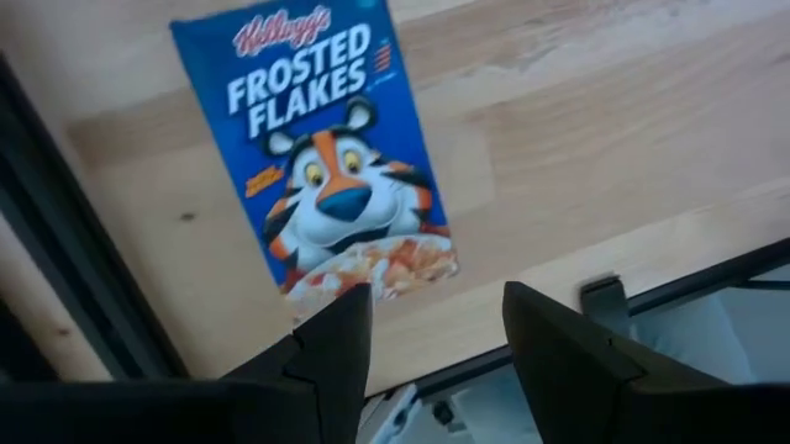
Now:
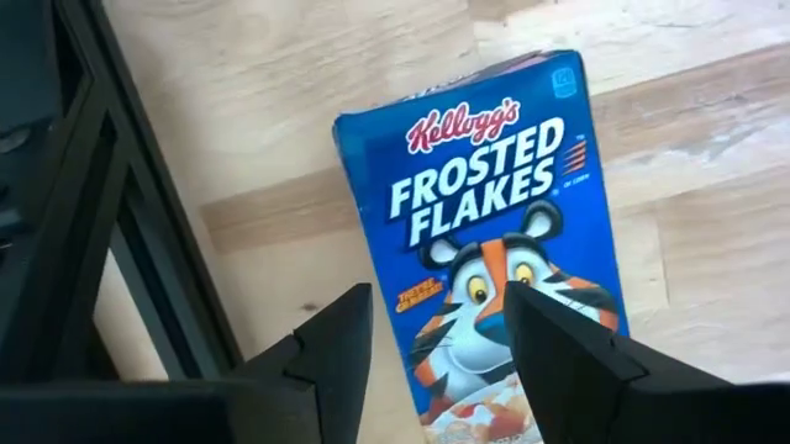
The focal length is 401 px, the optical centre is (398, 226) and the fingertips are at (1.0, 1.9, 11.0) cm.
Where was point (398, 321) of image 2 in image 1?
[248, 205]
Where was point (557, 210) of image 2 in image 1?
[372, 104]
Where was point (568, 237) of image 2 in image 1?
[383, 126]
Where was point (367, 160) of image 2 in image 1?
[203, 63]
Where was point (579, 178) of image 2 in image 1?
[387, 76]
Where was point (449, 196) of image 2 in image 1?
[280, 93]
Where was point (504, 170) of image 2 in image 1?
[323, 70]
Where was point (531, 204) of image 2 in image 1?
[349, 99]
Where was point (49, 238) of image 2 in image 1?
out of view
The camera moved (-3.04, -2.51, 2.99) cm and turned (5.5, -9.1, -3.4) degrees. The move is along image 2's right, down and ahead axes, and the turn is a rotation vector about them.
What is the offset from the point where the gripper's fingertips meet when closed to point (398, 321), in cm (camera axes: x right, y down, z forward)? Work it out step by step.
Same point in image 1: (248, 205)
Lens distortion: small
With the camera's turn undone = (248, 205) rotated by (-5.5, 9.1, 3.4) degrees = (318, 237)
Disparity in y = 237 - 321 = -84 px
Pixels from centre = 237 - 226 = 11 px
Depth = (focal length * move down - pixels from centre * move ahead) / disparity = (401 * (-2.51) - 11 * 2.99) / (-84) = (-1006.51 - 32.89) / (-84) = -1039.4 / (-84) = 12.4 cm
Right of the camera = (x - centre x) * depth / focal length = (398 - 398) * 12.4 / 401 = 0.0 cm
Down from the camera = (y - centre y) * depth / focal length = (321 - 226) * 12.4 / 401 = 2.9 cm
From the fingertips = (right, down, depth) - fingertips = (0.0, 2.9, 12.4) - (1.0, 1.9, 11.0) = (-1.0, 1.0, 1.4) cm
Would the fingertips close on that exact spot? maybe
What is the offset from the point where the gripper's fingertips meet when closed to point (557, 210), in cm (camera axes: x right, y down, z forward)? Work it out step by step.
Same point in image 1: (372, 104)
Lens distortion: small
With the camera's turn undone = (372, 104) rotated by (-5.5, 9.1, 3.4) degrees = (442, 145)
Disparity in x = 442 - 557 = -115 px
Pixels from centre = 442 - 398 = 44 px
Depth = (focal length * move right - pixels from centre * move ahead) / disparity = (401 * (-3.04) - 44 * 2.99) / (-115) = (-1219.04 - 131.56) / (-115) = -1350.6 / (-115) = 11.7 cm
Right of the camera = (x - centre x) * depth / focal length = (557 - 398) * 11.7 / 401 = 4.6 cm
Down from the camera = (y - centre y) * depth / focal length = (210 - 226) * 11.7 / 401 = -0.5 cm
From the fingertips = (right, down, depth) - fingertips = (4.6, -0.5, 11.7) - (1.0, 1.9, 11.0) = (3.6, -2.4, 0.7) cm
Would the fingertips close on that exact spot? no
